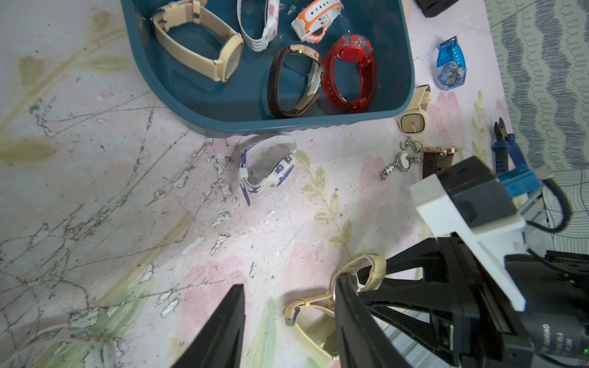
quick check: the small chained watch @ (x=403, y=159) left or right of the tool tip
Right.

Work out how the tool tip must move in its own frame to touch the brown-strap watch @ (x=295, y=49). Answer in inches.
0.2 in right, 4.0 in up, 6.1 in forward.

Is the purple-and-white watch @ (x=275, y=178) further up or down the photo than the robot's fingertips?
Up.

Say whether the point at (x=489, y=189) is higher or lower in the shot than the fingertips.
Higher.

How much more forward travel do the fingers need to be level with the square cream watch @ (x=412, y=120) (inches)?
8.8 in.

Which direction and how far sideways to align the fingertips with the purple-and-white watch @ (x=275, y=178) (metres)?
0.013 m left.

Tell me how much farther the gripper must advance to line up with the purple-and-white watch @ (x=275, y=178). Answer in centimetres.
9.9 cm.

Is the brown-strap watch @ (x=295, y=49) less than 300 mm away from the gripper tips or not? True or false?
True.

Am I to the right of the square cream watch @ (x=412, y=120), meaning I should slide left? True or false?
False.

